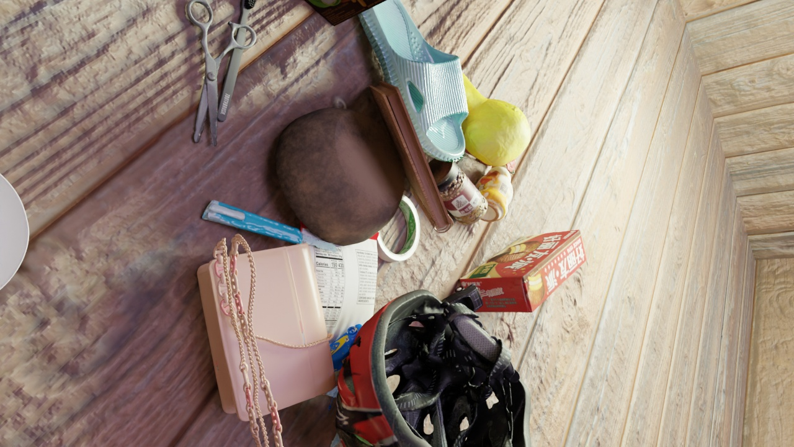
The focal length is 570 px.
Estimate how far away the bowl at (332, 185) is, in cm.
65.4
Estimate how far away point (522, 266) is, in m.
0.908
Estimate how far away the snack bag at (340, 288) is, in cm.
66.4
